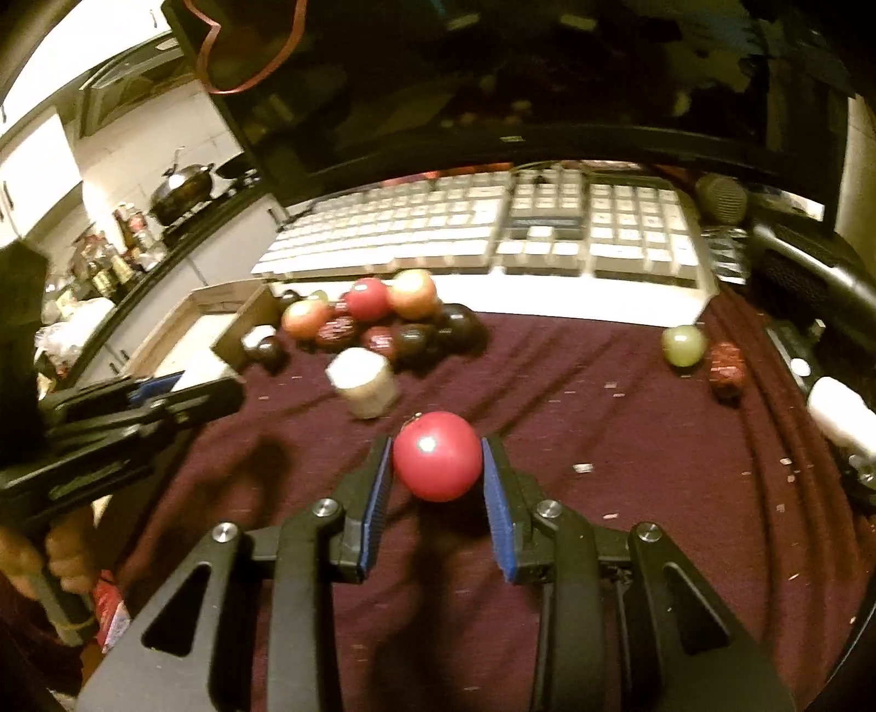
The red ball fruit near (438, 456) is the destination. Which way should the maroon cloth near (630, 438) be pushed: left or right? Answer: left
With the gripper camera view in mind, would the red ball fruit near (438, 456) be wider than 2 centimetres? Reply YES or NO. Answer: YES
